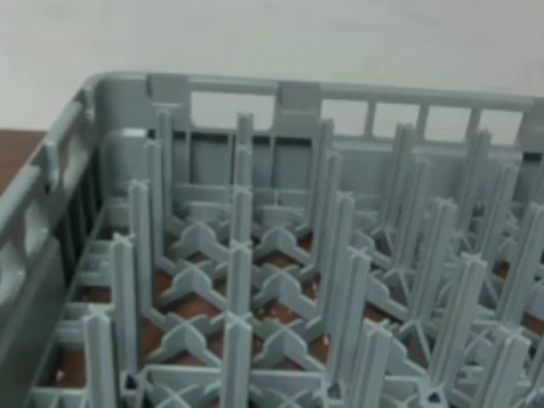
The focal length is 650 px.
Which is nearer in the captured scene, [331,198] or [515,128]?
[331,198]

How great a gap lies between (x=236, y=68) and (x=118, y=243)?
1.117 feet

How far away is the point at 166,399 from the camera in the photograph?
29.6 centimetres

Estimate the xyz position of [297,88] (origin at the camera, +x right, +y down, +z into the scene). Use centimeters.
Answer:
(1.9, -8.3, 47.5)

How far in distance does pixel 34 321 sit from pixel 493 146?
35.6cm

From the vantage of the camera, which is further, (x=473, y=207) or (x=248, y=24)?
(x=248, y=24)

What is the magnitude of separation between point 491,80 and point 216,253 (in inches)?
13.02

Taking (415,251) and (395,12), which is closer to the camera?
(415,251)

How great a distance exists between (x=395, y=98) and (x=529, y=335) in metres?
0.193

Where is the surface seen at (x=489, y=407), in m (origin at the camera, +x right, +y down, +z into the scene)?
(0.090, 0.084, 0.266)

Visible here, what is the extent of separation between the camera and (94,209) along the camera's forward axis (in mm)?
446

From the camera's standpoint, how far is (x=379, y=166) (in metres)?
0.496

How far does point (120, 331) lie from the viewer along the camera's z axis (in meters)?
0.309

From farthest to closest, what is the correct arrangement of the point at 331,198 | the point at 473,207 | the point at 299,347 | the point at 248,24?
1. the point at 248,24
2. the point at 473,207
3. the point at 331,198
4. the point at 299,347

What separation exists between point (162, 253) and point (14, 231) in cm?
13.1

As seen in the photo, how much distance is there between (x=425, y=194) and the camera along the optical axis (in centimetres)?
40.2

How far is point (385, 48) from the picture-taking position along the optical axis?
0.589 meters

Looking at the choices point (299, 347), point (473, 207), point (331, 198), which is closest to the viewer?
point (299, 347)

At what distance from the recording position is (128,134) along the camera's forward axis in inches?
18.88

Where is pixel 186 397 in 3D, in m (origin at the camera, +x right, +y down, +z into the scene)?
(-0.040, 0.091, 0.301)

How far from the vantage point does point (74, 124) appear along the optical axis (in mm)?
391

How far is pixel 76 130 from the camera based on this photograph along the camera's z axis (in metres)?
0.400

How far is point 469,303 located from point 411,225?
0.374 feet
